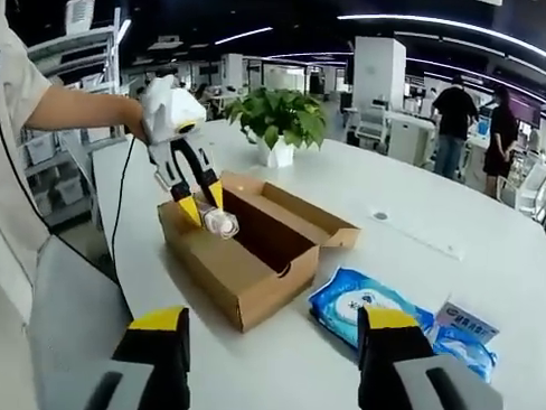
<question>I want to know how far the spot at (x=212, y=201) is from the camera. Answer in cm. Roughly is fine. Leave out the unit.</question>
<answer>33</answer>
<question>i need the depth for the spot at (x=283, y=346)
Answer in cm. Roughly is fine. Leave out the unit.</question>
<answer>29</answer>
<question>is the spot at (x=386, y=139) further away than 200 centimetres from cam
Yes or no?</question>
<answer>Yes.</answer>
